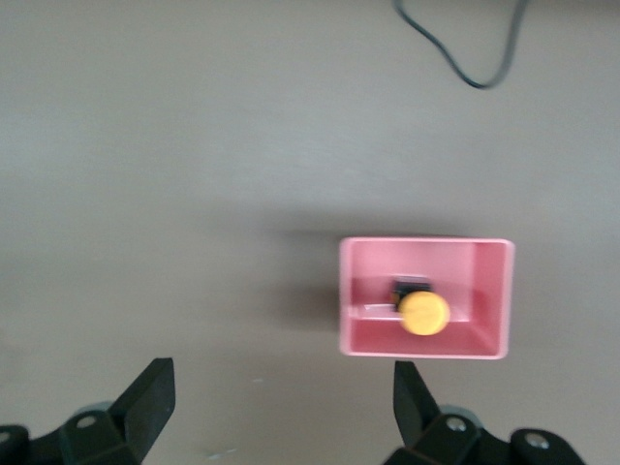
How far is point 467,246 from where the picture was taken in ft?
1.289

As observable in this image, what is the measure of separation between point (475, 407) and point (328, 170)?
1.007 ft

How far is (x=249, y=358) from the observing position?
0.425 m

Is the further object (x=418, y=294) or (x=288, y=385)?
(x=288, y=385)

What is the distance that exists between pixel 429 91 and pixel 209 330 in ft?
1.146

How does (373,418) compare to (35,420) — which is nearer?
(373,418)

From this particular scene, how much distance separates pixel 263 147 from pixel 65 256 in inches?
10.26

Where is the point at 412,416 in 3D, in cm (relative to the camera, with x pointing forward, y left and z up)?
(12.0, -3.2, -5.9)

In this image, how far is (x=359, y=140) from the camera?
389mm

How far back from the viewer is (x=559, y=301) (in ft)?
1.290

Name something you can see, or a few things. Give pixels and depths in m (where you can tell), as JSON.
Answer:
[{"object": "button", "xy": [423, 312], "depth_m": 0.326}, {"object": "box", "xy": [426, 245]}]

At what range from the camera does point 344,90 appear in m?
0.384

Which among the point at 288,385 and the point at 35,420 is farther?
the point at 35,420

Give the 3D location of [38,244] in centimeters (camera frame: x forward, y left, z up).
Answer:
(42.7, 31.6, -1.2)

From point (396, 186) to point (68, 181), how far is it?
36.2 centimetres

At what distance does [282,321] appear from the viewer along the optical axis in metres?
0.417

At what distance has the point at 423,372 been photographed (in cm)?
41.3

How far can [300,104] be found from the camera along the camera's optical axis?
0.389 m
